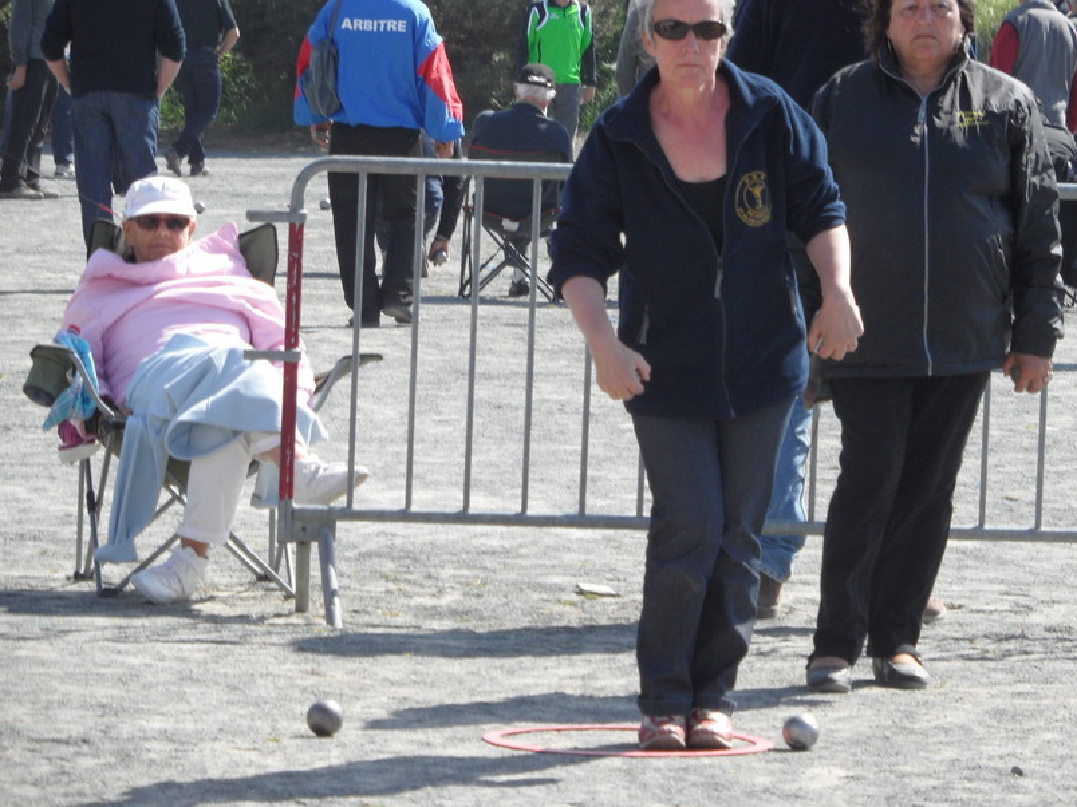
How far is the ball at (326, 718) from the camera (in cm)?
1342.0
